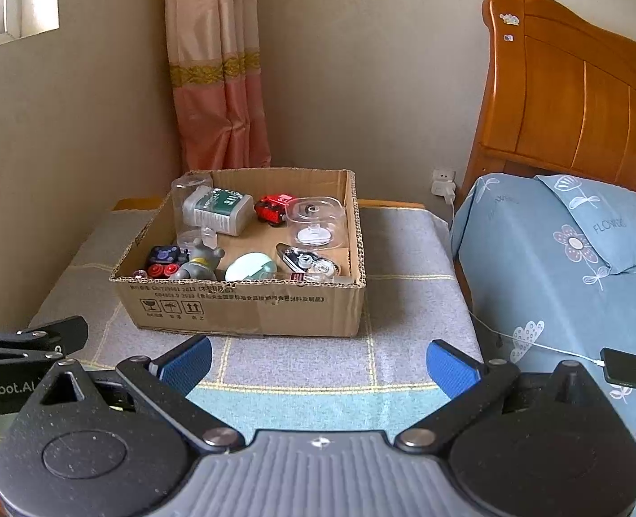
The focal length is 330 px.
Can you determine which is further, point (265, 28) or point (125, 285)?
point (265, 28)

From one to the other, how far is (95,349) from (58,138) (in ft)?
1.182

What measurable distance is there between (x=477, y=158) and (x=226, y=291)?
3.003 ft

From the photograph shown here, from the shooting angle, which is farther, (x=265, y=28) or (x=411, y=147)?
(x=411, y=147)

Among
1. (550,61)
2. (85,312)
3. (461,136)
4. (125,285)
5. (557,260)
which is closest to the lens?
(125,285)

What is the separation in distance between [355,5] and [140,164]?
0.778 meters

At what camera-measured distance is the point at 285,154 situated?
1.150 meters

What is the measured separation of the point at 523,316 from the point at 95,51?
1.022 m

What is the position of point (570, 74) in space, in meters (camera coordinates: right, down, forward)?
(0.802, -0.591, 0.711)

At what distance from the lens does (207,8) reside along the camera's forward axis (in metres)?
0.549

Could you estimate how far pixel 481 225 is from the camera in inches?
34.86

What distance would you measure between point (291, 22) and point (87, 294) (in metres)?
0.948

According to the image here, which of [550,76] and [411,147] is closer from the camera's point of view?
[550,76]

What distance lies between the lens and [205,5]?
54.5cm

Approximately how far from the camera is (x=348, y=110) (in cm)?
103.6

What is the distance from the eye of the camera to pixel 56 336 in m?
0.118

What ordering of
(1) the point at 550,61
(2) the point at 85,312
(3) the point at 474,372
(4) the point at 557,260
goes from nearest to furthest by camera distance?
1. (3) the point at 474,372
2. (2) the point at 85,312
3. (4) the point at 557,260
4. (1) the point at 550,61

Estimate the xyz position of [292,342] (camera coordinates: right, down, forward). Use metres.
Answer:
(-0.026, 0.086, 0.333)

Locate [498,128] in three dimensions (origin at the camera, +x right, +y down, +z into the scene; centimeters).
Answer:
(53.5, -38.8, 83.3)

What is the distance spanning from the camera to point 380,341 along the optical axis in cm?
33.6

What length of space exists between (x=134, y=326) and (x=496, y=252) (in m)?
0.813

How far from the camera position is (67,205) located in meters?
0.453

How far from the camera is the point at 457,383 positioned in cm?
10.3
